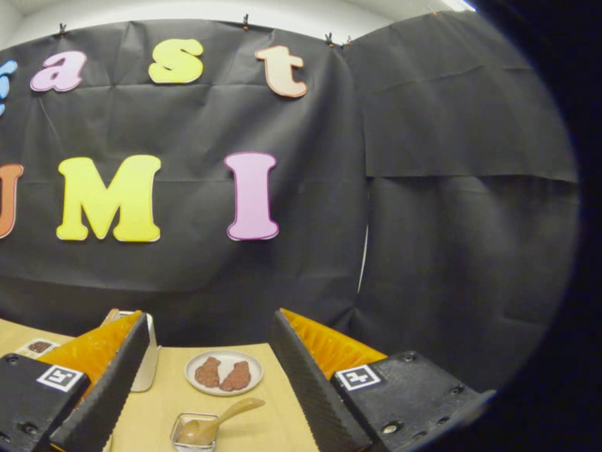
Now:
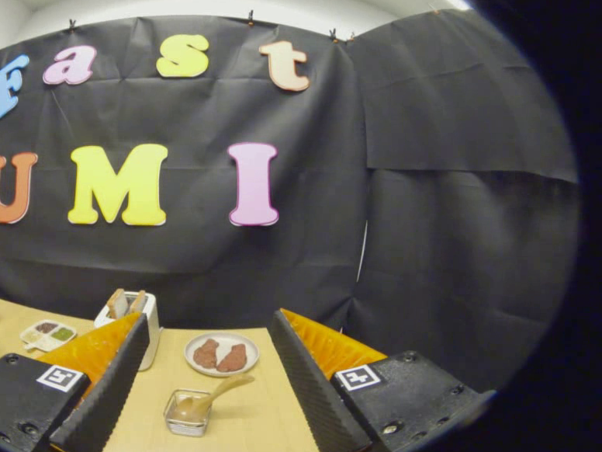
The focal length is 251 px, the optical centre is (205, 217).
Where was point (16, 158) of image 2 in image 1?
[2, 170]
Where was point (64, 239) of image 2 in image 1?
[53, 256]
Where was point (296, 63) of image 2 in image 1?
[293, 68]
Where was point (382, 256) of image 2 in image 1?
[383, 266]
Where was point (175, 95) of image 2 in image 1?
[168, 102]
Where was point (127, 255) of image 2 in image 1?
[120, 273]
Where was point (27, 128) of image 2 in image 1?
[13, 138]
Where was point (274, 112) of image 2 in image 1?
[271, 119]
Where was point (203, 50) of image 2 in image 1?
[197, 55]
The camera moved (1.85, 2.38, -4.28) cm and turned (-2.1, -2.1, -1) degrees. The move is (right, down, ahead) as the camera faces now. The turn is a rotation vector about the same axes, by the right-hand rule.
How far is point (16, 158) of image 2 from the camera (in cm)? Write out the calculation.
Same point in image 1: (2, 170)
Lens distortion: too large to triangulate
Estimated depth ≈ 74.9 cm
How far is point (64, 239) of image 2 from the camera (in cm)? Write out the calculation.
Same point in image 1: (53, 256)
Lens distortion: too large to triangulate
Estimated depth ≈ 83.1 cm
